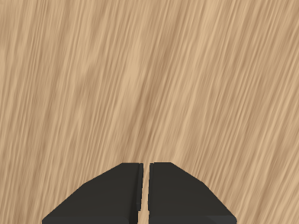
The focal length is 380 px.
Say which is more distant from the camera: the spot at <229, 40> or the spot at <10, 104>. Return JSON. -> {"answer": "spot at <10, 104>"}
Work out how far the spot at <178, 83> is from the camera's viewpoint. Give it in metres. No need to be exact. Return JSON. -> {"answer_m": 0.22}
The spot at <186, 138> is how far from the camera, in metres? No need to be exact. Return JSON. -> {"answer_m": 0.23}
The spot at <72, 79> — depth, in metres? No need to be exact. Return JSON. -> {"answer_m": 0.23}
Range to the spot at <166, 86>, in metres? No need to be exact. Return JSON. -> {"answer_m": 0.22}
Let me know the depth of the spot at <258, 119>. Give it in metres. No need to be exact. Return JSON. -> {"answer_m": 0.22}
